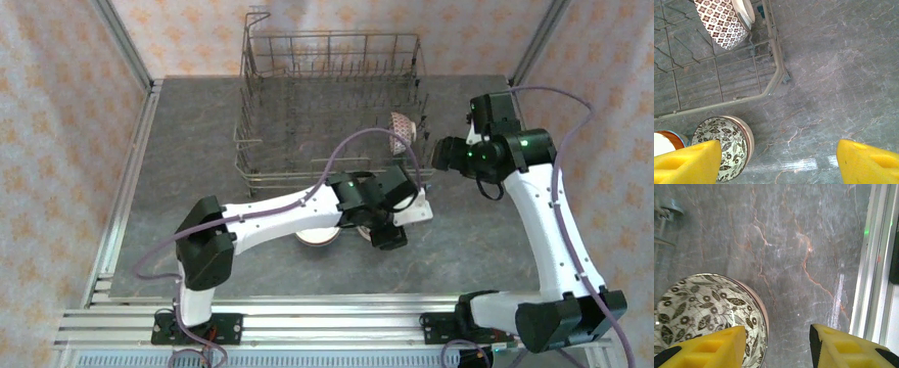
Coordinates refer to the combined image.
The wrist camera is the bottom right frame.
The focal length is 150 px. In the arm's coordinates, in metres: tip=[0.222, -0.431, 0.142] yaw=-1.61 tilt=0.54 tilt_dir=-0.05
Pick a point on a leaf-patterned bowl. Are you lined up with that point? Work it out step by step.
Leaf-patterned bowl: at (700, 314)
Going straight down, the gripper lands at: (777, 308)
Gap right in the picture ≈ -0.094 m
Gap up in the picture ≈ -0.002 m
Picture right, in the arm's axes = (cos(yaw), sin(yaw)) = (cos(-1.61), sin(-1.61)) = (-0.039, -0.999)
Picture up, in the arm's axes = (-sin(yaw), cos(yaw)) = (0.999, -0.039)
Move = gap right * picture right + gap up * picture up = -0.094 * (-0.039, -0.999) + (-0.002) * (0.999, -0.039) = (0.002, 0.094) m
Target = tip + move = (0.222, -0.431) + (0.002, 0.094) = (0.224, -0.337) m
Distance to move = sqrt(0.002^2 + 0.094^2) = 0.094 m
Lined up (within 0.02 m)? 0.094 >= 0.02, so no
